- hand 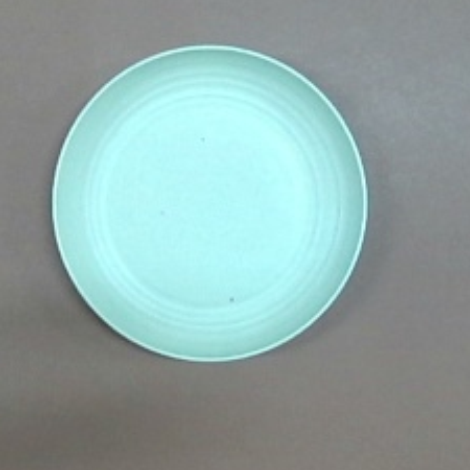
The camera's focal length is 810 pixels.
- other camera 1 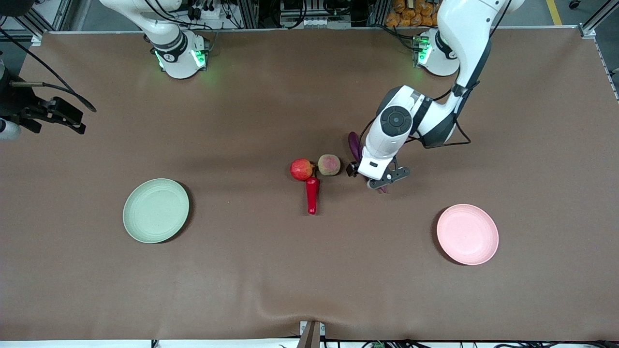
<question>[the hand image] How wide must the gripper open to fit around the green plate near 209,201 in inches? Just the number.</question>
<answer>9.0</answer>
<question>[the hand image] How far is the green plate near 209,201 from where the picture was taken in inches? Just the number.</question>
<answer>23.5</answer>
